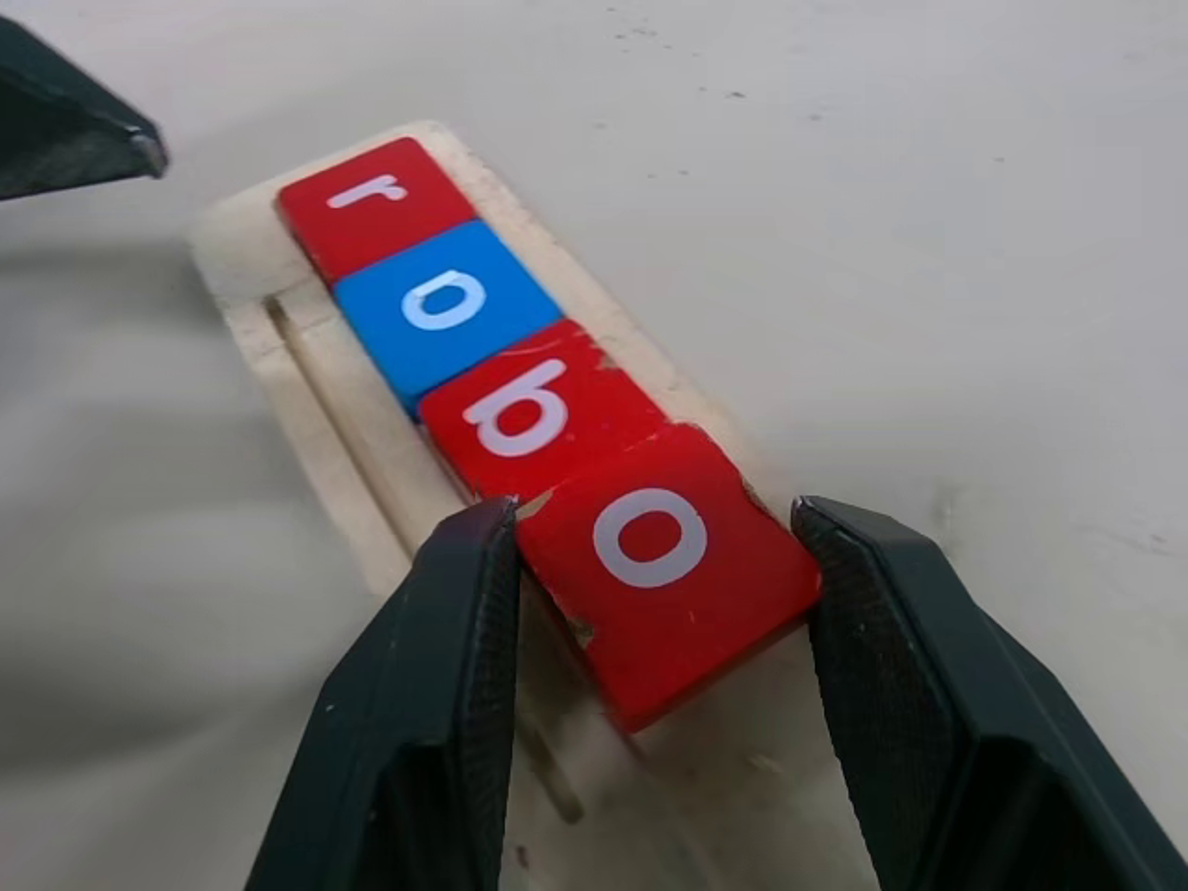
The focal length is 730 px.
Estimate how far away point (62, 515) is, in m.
0.119
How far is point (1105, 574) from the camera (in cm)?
10.6
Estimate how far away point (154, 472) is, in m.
0.123
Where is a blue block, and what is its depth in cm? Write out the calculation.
Position in the image: (451, 301)
Edges: (370, 352), (515, 256)
Apparent span = √((515 - 370)² + (352 - 256)²) = 174 px
Actual span ≈ 3.2 cm
Distance = focal length × actual span / apparent span = 730 × 3.2 / 174 = 13.4 cm
